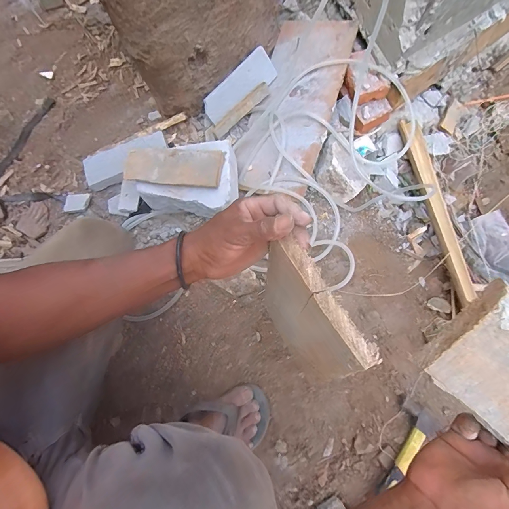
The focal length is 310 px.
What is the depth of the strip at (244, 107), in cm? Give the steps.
Edge pixels: (214, 136), (268, 85)
True size ≈ 17.4 cm
Size in the image = sqrt((268 - 214)^2 + (136 - 85)^2) = 74 px
Depth = focal length * true size / size in the image = 310 * 17.4 / 74 = 72.9 cm
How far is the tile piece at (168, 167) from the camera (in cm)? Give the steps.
Edge pixels: (125, 164), (222, 170)
True size ≈ 19.5 cm
Size in the image = sqrt((222 - 125)^2 + (170 - 164)^2) = 97 px
Depth = focal length * true size / size in the image = 310 * 19.5 / 97 = 62.3 cm
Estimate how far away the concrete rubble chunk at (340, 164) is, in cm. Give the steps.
Edge pixels: (324, 144), (364, 188)
True size ≈ 13.4 cm
Size in the image = sqrt((364 - 324)^2 + (188 - 144)^2) = 59 px
Depth = focal length * true size / size in the image = 310 * 13.4 / 59 = 70.4 cm
